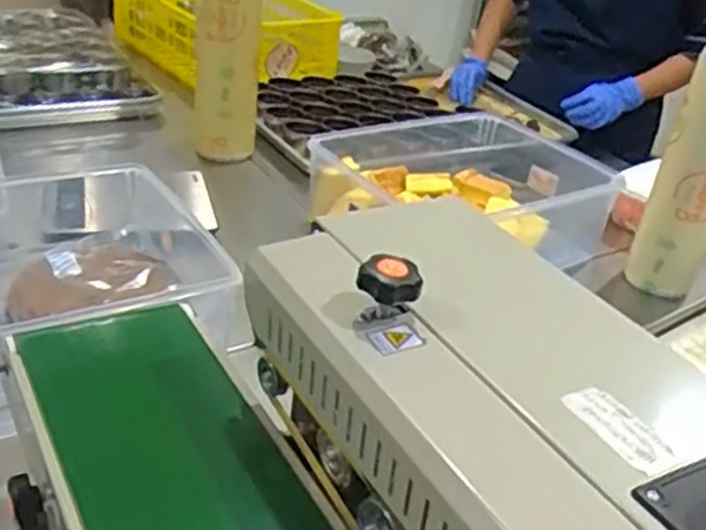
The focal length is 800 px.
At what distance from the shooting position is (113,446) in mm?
557

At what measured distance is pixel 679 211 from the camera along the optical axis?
3.406 feet

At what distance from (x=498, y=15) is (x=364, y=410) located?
163.7 cm

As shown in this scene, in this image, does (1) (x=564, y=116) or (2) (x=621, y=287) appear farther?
(1) (x=564, y=116)

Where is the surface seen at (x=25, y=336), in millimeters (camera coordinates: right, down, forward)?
(-258, 56, 620)

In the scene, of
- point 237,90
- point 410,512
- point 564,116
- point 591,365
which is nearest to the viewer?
point 410,512

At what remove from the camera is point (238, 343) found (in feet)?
2.796

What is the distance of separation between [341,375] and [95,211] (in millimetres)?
623

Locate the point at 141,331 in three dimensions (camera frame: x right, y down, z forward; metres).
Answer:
(-0.170, 0.053, 0.631)

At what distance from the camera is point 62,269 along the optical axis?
2.901 feet

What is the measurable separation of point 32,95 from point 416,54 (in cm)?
93.0

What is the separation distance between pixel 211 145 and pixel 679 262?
0.707 m

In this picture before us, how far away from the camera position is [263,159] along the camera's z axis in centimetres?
133.0

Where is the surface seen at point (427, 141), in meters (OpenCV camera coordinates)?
(0.121, -0.205, 1.345)

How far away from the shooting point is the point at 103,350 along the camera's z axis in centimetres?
60.9

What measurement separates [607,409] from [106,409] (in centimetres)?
34.4

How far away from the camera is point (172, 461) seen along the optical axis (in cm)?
55.7

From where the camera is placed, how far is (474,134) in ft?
4.499

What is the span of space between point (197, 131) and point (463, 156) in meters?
0.451

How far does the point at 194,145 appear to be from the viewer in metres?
1.276

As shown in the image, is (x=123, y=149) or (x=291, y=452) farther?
(x=123, y=149)

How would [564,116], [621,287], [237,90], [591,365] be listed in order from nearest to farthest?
1. [591,365]
2. [621,287]
3. [237,90]
4. [564,116]

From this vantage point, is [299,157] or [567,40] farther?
[567,40]
